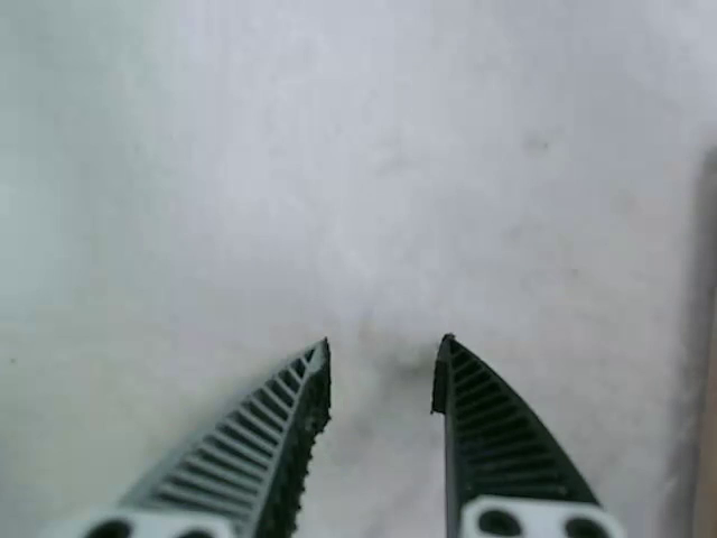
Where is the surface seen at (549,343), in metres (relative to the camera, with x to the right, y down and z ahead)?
(0.047, 0.018, 0.124)

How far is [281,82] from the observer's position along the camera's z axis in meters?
0.128

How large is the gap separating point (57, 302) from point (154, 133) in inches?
1.96

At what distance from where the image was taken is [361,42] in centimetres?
12.7

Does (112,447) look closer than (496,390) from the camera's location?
No

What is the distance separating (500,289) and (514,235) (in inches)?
0.54

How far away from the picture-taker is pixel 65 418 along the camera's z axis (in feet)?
0.429

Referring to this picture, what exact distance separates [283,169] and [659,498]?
12.2 cm

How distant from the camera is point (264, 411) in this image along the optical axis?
0.096 meters

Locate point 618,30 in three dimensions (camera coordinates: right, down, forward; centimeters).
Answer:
(6.3, -5.8, 12.3)

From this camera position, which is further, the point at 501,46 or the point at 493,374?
the point at 501,46

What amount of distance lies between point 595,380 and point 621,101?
0.068 metres

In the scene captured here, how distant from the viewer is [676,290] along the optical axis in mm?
123

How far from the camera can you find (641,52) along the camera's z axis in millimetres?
123

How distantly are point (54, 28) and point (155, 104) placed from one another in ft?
0.111

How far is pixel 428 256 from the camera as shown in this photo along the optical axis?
0.126 m

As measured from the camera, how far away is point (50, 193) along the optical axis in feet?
0.429

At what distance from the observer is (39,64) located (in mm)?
131

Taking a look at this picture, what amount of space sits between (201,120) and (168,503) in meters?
0.090

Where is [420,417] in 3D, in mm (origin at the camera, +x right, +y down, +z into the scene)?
(16, 37, 126)
